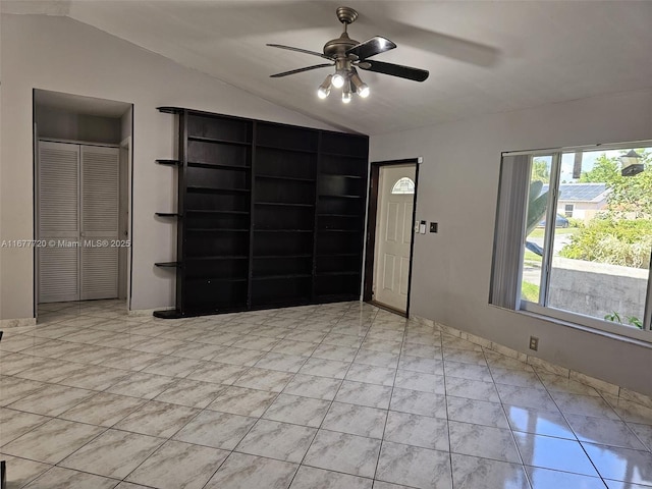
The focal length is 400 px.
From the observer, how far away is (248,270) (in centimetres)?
521

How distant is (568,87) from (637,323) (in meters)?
1.92

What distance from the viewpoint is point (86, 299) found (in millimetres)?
5516

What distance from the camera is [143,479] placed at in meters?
2.03

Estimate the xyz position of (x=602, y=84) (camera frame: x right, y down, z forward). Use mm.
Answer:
(2089, -1212, 3053)

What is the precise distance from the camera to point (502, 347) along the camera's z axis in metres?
4.03

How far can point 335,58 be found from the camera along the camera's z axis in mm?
2693

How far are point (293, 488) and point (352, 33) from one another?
3.05 metres

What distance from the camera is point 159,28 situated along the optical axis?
389cm

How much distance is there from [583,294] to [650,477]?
1568mm

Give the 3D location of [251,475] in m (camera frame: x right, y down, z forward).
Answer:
(-0.39, 1.20, 2.10)

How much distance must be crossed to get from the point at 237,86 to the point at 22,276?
3.17 meters

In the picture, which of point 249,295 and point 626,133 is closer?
point 626,133

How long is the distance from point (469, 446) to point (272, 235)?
12.1 feet

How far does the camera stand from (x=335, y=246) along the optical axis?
602 cm

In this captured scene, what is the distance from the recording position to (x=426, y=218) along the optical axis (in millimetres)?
4934

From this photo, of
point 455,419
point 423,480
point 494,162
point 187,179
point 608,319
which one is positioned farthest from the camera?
point 187,179

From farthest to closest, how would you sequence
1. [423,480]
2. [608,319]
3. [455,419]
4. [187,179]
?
[187,179]
[608,319]
[455,419]
[423,480]

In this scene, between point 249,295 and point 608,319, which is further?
point 249,295

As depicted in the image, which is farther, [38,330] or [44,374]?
[38,330]

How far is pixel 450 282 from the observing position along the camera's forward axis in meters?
4.60

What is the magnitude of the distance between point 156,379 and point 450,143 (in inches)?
149

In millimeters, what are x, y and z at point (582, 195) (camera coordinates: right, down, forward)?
(2201, -425, 3473)
